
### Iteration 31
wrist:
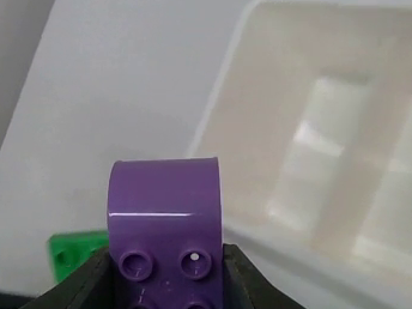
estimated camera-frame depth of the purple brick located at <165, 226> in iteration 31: 13 centimetres
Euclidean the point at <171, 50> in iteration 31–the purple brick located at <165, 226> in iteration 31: 37 centimetres

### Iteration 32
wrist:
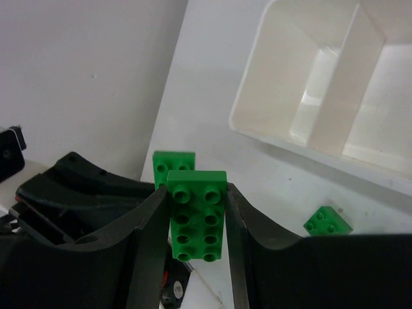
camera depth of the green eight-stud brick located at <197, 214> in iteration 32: 14 centimetres
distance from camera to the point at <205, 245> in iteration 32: 15 centimetres

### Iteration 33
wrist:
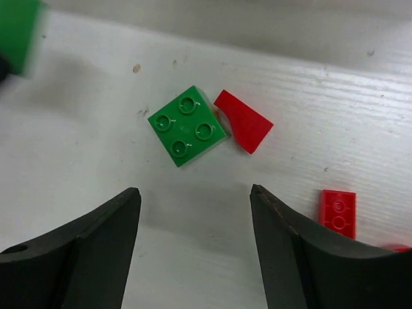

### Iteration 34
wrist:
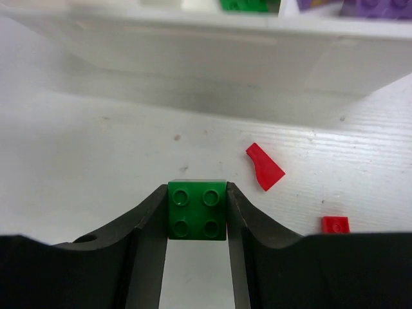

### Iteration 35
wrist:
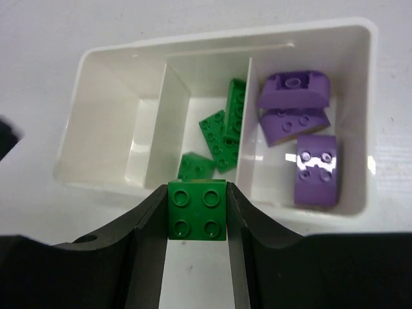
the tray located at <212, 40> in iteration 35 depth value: 21 centimetres

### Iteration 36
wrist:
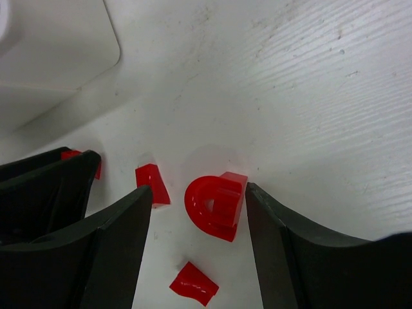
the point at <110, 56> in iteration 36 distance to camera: 19 centimetres
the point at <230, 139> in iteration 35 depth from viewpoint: 26 centimetres
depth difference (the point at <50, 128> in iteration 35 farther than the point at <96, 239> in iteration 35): 32 centimetres
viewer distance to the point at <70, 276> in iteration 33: 7 centimetres
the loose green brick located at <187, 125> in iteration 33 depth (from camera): 15 centimetres
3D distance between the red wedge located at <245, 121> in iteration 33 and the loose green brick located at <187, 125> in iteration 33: 3 centimetres
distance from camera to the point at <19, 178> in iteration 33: 20 centimetres
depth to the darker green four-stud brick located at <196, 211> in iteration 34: 13 centimetres
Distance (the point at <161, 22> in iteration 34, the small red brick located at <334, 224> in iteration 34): 17 centimetres
